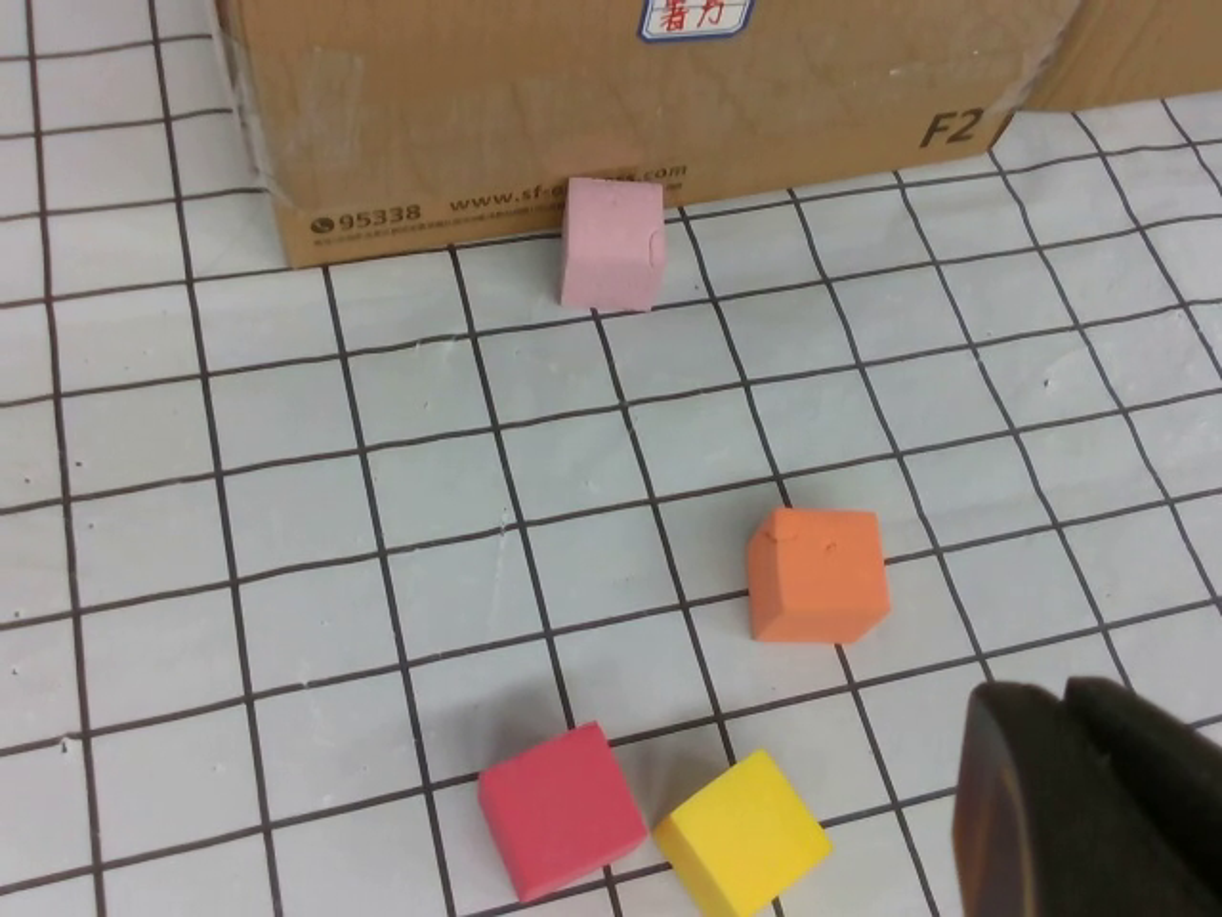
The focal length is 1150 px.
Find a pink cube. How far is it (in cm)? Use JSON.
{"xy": [613, 239], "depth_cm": 42.2}
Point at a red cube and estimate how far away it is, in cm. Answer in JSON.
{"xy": [562, 807], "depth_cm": 33.1}
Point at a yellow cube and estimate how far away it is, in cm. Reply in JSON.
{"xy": [743, 835], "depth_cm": 33.8}
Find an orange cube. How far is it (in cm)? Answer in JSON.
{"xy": [820, 574], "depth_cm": 36.9}
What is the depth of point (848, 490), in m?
0.425
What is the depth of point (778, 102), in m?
0.425
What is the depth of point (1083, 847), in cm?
7.9
